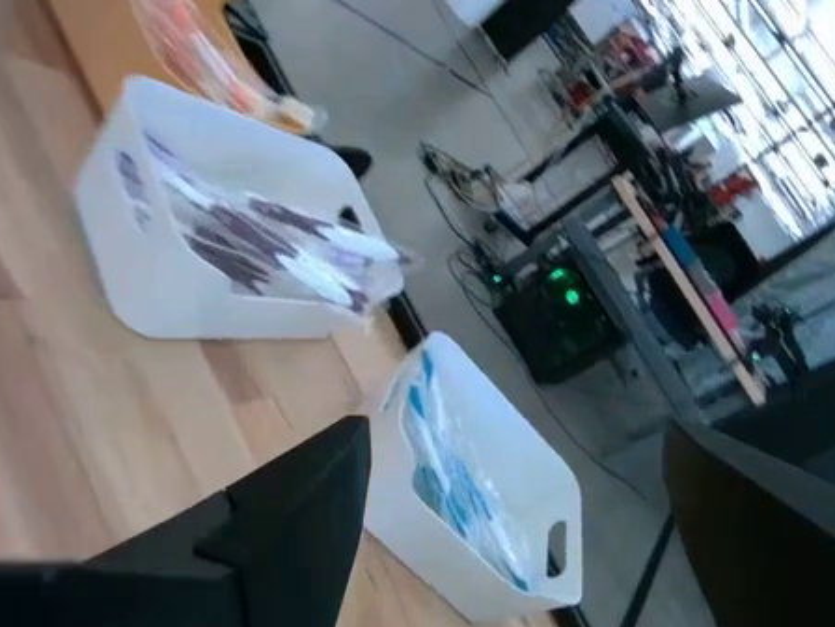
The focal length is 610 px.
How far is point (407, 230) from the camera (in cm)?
289.2
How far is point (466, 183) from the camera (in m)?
3.85
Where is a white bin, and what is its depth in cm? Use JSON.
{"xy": [524, 467], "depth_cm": 52.8}
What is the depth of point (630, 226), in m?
3.49
